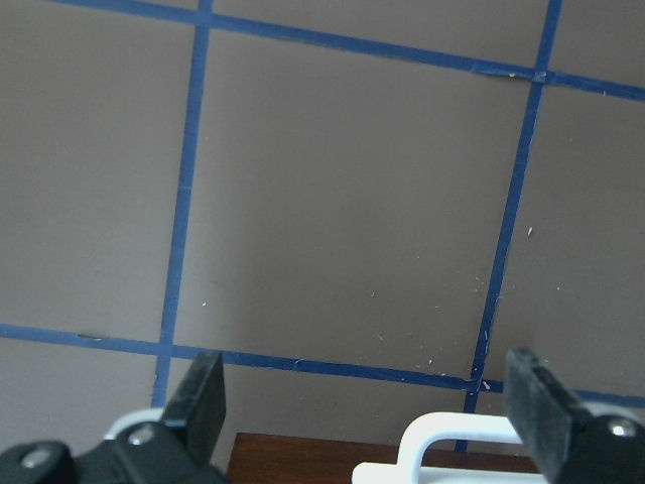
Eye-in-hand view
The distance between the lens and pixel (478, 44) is 33.7 cm.
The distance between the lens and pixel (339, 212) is 34.6 cm.
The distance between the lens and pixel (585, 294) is 36.7 cm.
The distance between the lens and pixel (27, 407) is 34.8 cm.
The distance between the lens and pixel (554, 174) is 35.3 cm.
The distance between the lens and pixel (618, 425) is 9.5 cm.
